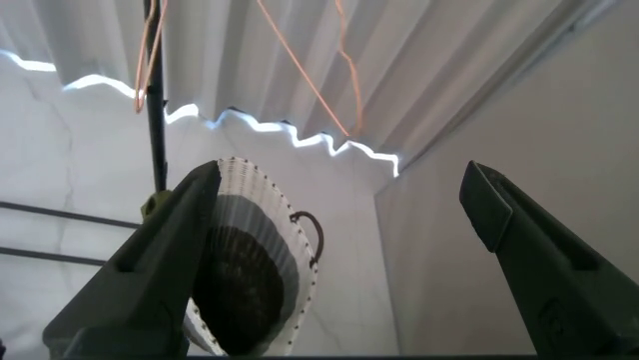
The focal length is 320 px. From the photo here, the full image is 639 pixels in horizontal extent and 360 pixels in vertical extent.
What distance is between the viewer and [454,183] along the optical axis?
117.5cm

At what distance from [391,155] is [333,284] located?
819mm

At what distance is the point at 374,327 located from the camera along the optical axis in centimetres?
125.8

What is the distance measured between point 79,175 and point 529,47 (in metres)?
1.71

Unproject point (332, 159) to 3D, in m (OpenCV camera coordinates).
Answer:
(0.088, -0.107, 1.669)

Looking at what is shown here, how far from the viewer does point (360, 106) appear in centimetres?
146.7

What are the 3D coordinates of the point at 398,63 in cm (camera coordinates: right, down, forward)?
(33.4, -46.8, 129.5)

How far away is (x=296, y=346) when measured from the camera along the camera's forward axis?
112.3 centimetres

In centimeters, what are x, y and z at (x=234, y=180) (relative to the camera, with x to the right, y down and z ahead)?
(-24.2, 0.0, 96.3)

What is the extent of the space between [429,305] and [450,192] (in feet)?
1.35

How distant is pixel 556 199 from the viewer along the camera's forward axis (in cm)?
84.2

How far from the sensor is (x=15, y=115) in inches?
48.00

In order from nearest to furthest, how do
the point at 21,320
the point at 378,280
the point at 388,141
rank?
1. the point at 21,320
2. the point at 378,280
3. the point at 388,141

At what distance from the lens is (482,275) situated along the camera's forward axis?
983 mm

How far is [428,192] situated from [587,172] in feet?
1.82

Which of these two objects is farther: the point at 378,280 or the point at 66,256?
the point at 378,280

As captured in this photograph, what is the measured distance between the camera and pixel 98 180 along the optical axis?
3.932 ft

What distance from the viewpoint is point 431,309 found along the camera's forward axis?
1131mm

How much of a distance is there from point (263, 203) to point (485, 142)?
777 millimetres

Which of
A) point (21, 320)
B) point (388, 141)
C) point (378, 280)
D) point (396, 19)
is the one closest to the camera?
point (21, 320)

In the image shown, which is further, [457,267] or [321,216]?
[321,216]

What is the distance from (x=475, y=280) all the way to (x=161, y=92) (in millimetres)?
999

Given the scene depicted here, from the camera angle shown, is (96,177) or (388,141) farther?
(388,141)
